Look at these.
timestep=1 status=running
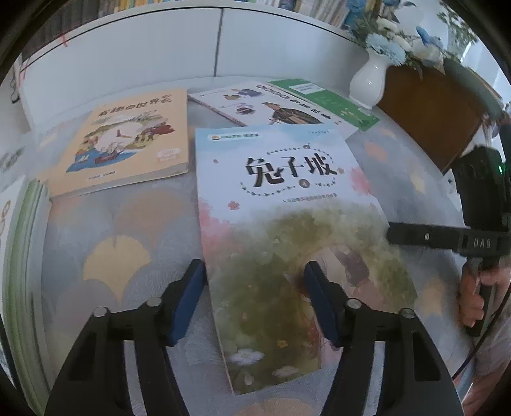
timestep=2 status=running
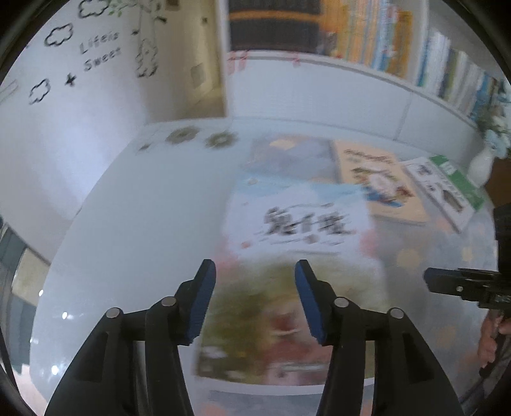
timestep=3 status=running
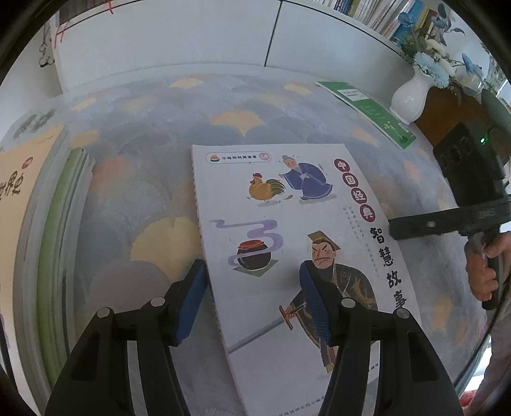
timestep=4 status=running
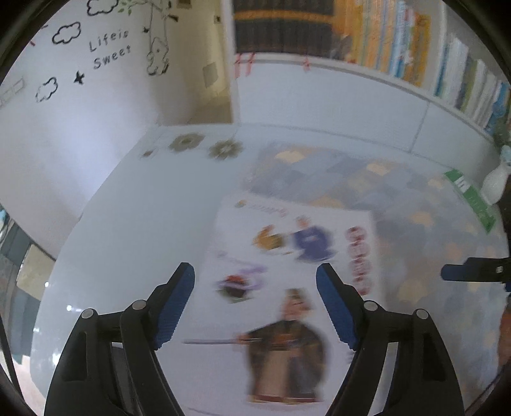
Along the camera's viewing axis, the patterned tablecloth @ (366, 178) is 323mm out.
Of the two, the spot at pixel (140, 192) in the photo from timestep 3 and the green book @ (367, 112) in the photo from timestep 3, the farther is the green book @ (367, 112) in the photo from timestep 3.
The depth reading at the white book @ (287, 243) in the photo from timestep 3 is 130mm.
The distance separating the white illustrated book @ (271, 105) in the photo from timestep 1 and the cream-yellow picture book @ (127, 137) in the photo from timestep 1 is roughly 208mm.
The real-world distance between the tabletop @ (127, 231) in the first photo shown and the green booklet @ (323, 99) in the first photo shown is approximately 398mm.
